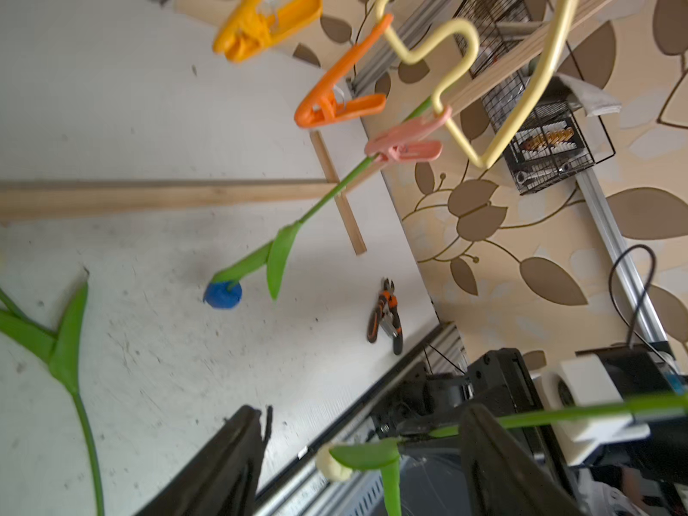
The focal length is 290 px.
Project the fingertip-to-orange clothespin seen at column 251, row 31 vector onto the approach axis: how long is it? Measure in cm. Round it. Answer in JSON.
=> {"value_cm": 13}
At what distance from the camera does the pink clothespin seen at column 394, row 140 appear? Measure in cm. Round it. Answer in JSON.
=> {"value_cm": 20}
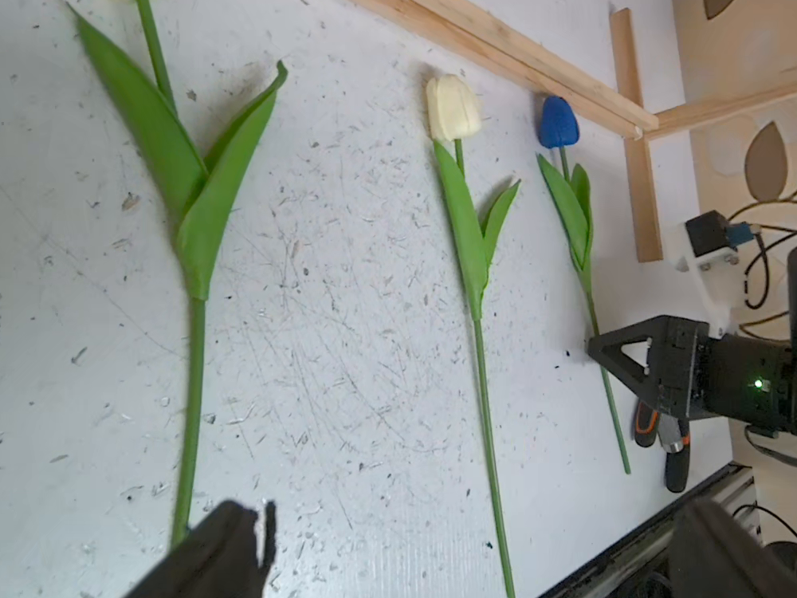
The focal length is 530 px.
Project the fingertip-to-blue tulip vector onto the approach axis: how long is it? Measure in cm. Round it. Answer in JSON.
=> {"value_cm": 38}
